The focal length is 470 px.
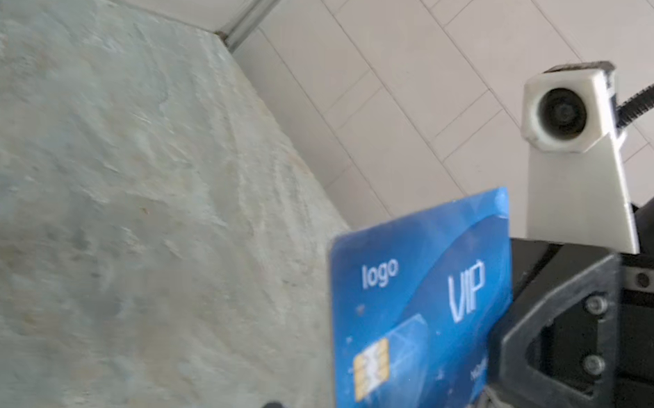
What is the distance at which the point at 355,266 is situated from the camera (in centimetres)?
9.5

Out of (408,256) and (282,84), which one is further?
(282,84)

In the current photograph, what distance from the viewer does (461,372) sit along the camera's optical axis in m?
0.128

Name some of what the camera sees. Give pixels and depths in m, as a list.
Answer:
- blue card (420, 348): 0.113 m

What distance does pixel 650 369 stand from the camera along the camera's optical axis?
0.177 metres

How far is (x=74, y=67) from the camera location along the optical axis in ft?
1.750

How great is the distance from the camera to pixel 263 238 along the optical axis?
1.920ft

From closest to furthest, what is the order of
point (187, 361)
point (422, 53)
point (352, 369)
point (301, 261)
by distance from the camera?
point (352, 369), point (187, 361), point (301, 261), point (422, 53)

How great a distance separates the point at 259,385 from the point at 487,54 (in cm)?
54.1

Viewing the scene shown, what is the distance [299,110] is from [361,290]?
2.562 feet

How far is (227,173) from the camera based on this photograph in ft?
2.015

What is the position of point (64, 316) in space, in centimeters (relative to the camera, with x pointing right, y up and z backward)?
(-17.6, -7.0, -37.3)

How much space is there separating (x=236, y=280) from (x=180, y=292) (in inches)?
2.68

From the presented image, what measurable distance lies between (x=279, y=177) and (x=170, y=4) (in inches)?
12.37

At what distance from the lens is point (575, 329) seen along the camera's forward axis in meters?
0.177

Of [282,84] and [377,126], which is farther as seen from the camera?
[282,84]

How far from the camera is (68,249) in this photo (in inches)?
15.94

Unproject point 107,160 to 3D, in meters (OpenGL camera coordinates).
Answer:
(-0.202, 0.042, -0.488)
